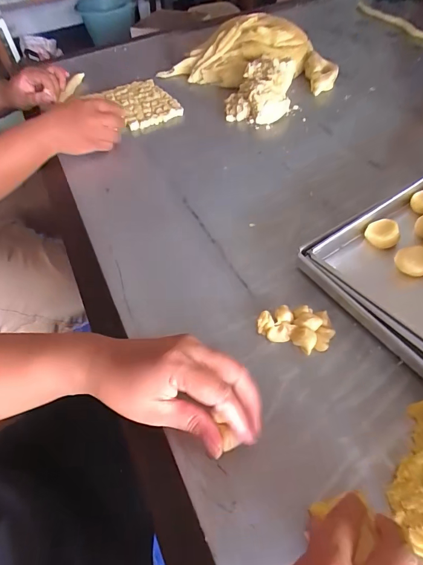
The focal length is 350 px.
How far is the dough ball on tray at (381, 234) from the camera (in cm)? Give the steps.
Endpoints: (364, 234), (399, 234)
Real span ≈ 4.6 cm
Span in the image = 399 - 364 = 35 px
Distance = focal length × real span / span in the image = 350 × 4.6 / 35 = 46.0 cm
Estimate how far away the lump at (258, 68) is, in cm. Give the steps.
Endpoints: (157, 76), (338, 67)
Real span ≈ 40.8 cm
Span in the image = √((338 - 157)² + (76 - 67)²) = 181 px
Distance = focal length × real span / span in the image = 350 × 40.8 / 181 = 78.9 cm
